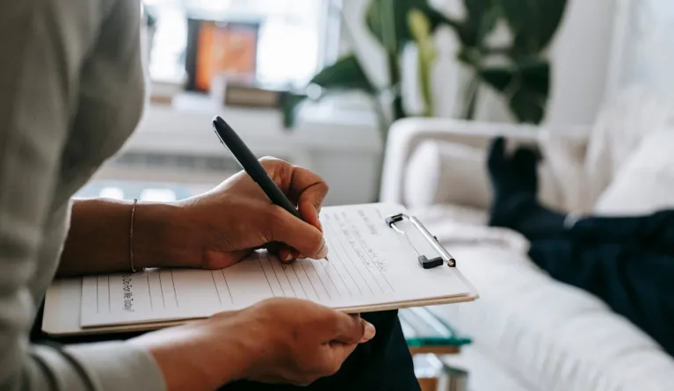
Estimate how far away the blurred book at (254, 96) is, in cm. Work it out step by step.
Opposite edges: (223, 93), (281, 101)
True size ≈ 21.0 cm
Size in the image = sqrt((281 - 223)^2 + (101 - 93)^2) = 59 px
Focal length ≈ 780 px
Depth = focal length * true size / size in the image = 780 * 21.0 / 59 = 277.6 cm
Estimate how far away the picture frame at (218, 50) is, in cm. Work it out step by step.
Opposite edges: (207, 20), (207, 92)
True size ≈ 27.2 cm
Size in the image = 92 - 20 = 72 px
Depth = focal length * true size / size in the image = 780 * 27.2 / 72 = 294.7 cm
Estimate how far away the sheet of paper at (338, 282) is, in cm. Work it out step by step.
Opposite edges: (84, 277), (449, 255)
True size ≈ 31.8 cm
Size in the image = sqrt((449 - 84)^2 + (277 - 255)^2) = 366 px
Depth = focal length * true size / size in the image = 780 * 31.8 / 366 = 67.8 cm
